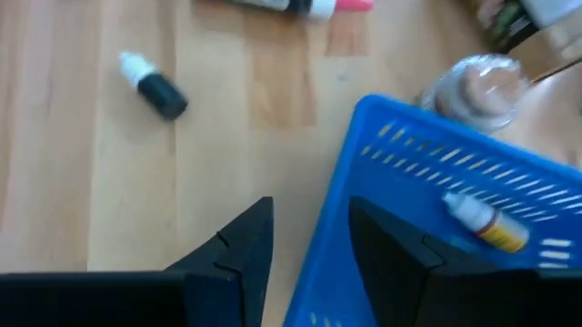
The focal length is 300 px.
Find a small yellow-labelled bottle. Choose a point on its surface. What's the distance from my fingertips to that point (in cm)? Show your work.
Where the fingertips would meet: at (318, 213), depth ≈ 10.9 cm
Small yellow-labelled bottle: at (485, 222), depth ≈ 16.4 cm
Forward = object depth - fingertip depth = 16.4 - 10.9 = 5.5 cm
Right of the fingertips ≈ 10.0 cm
Down from the fingertips ≈ 1.5 cm
Total distance = √(forward² + right² + down²) = √(5.5² + 10.0² + 1.5²) = 11.5 cm
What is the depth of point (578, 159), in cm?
19.9
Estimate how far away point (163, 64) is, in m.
0.19
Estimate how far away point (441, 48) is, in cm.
20.9
